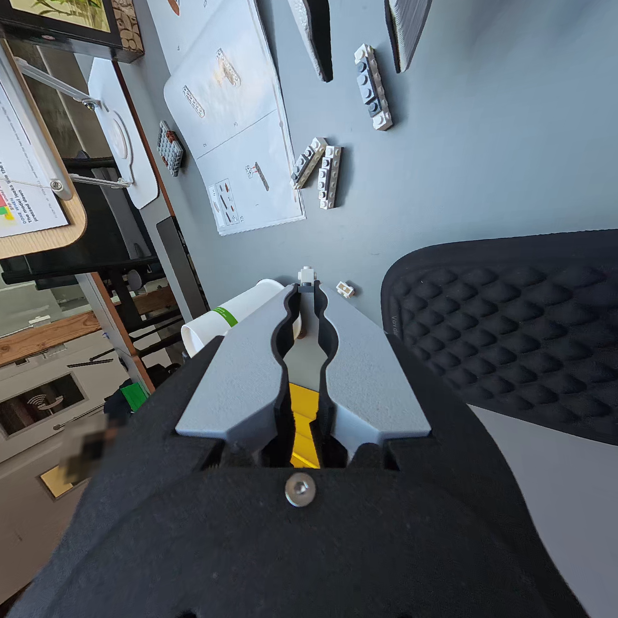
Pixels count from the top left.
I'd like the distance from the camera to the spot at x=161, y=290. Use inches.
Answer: It's about 101.8 in away.
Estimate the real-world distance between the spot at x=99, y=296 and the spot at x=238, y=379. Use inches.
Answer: The distance is about 69.9 in.
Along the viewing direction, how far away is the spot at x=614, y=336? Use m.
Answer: Roughly 0.135 m from the viewpoint.
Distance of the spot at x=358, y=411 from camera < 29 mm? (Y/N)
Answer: N.
